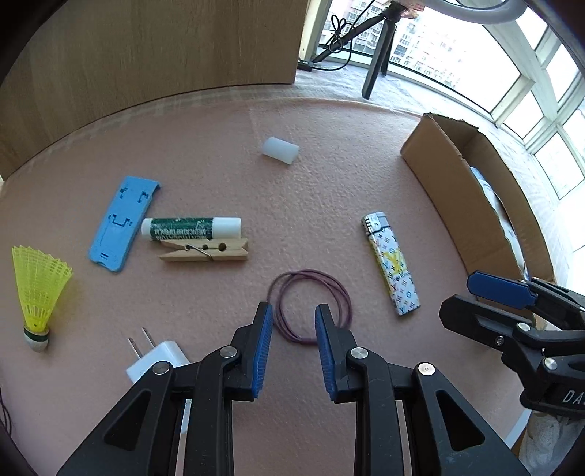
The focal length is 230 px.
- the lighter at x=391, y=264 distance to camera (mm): 157
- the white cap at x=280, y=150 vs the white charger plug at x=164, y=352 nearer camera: white charger plug
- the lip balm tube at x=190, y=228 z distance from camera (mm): 134
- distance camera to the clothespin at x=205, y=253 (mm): 133
